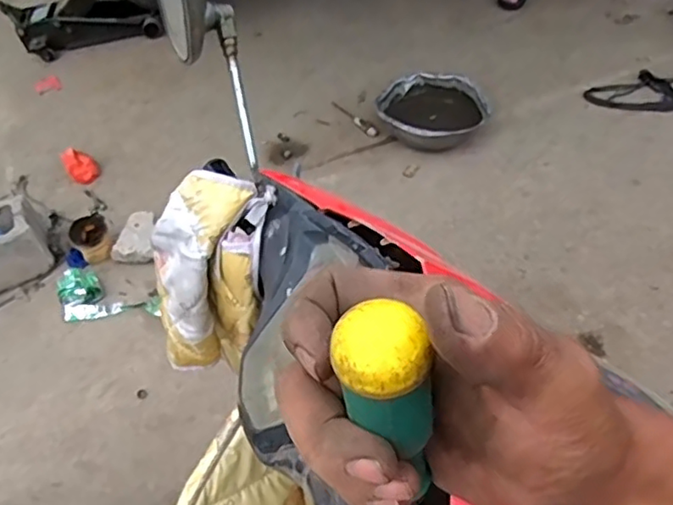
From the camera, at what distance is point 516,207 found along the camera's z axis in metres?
1.490

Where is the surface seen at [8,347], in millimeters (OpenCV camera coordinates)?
(-796, 232, 1490)

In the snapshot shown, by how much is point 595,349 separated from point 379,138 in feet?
2.513

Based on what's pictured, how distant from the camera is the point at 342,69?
181.2 cm

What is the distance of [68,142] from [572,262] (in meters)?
1.442

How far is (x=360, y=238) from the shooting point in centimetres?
47.4

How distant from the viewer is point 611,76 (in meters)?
1.515

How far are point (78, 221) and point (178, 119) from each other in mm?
433

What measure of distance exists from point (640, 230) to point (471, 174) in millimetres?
412

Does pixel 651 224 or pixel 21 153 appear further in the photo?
pixel 21 153

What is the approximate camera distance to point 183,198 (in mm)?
589

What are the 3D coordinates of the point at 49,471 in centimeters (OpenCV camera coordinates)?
(-62.1, 47.4, 132.7)

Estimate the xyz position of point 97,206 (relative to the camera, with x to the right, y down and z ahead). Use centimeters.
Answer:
(-66.1, -12.7, 169.2)

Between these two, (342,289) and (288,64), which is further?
(288,64)

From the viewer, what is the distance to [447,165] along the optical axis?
5.213ft

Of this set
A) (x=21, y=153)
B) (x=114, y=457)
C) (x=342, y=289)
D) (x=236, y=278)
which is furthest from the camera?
(x=21, y=153)

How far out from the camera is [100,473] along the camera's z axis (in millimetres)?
1294

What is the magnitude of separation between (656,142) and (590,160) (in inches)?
5.82

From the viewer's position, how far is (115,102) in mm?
1850

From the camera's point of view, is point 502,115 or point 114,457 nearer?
point 114,457

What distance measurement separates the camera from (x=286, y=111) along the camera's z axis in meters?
1.791

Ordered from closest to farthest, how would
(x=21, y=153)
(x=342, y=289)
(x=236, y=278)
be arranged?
(x=342, y=289) → (x=236, y=278) → (x=21, y=153)

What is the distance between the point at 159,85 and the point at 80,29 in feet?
1.286
